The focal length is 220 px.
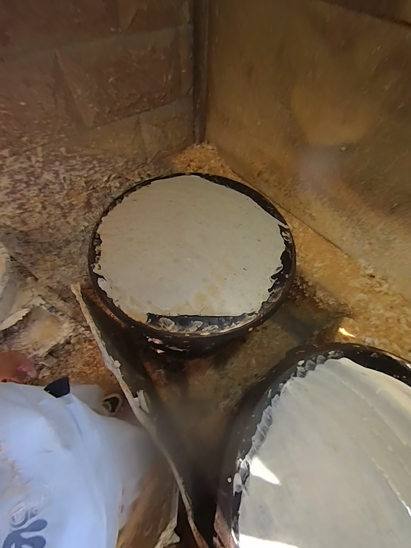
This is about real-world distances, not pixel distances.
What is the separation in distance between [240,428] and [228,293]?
30.5cm

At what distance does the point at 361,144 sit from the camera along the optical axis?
61.7cm

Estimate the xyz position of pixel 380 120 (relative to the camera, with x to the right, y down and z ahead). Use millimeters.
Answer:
(442, -386, 562)

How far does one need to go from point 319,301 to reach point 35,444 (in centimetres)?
83.5

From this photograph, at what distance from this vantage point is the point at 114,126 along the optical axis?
77.8 centimetres

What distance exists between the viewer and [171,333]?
0.555 meters

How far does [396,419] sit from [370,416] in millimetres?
51

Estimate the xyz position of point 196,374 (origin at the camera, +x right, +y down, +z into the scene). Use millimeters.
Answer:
(-37, 416, 916)

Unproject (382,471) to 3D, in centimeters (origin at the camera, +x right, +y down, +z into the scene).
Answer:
(33.4, 37.2, 41.9)

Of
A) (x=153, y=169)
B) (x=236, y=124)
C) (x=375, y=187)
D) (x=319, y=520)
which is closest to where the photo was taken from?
(x=319, y=520)

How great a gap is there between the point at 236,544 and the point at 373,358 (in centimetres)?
46.1

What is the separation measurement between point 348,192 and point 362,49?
33.9cm

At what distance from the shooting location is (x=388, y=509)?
39.2 centimetres

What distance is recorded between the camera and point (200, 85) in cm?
90.4

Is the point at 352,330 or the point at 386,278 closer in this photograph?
the point at 352,330

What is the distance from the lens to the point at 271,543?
0.376m

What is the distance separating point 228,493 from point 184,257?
52.0cm

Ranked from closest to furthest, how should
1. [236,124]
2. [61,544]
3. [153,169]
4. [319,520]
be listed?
[61,544]
[319,520]
[236,124]
[153,169]

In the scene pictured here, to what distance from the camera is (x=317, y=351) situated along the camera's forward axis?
0.542 metres

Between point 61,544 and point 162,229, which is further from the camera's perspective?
point 162,229

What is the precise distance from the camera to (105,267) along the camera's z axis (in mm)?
625

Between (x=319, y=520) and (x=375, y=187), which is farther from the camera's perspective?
(x=375, y=187)

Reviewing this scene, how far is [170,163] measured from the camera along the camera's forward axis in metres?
1.045
